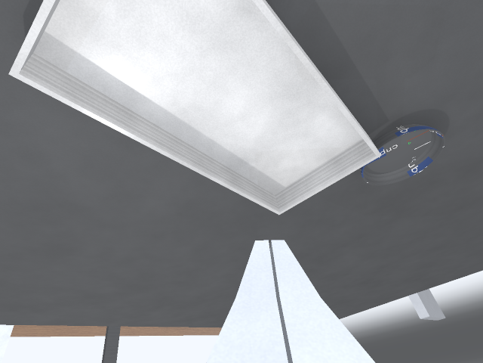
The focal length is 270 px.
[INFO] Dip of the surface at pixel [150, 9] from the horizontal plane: 0 deg
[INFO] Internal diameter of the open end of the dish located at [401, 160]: 63 millimeters
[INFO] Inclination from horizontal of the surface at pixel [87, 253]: 0 deg
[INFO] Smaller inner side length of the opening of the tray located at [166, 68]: 89 millimeters
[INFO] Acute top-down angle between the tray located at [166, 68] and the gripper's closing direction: 47 deg
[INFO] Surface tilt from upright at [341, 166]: 0 deg
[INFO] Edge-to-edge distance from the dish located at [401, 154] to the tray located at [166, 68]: 4 millimeters
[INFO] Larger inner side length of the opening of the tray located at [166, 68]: 191 millimeters
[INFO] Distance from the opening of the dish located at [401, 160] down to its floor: 10 millimeters
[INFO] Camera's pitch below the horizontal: 38 deg
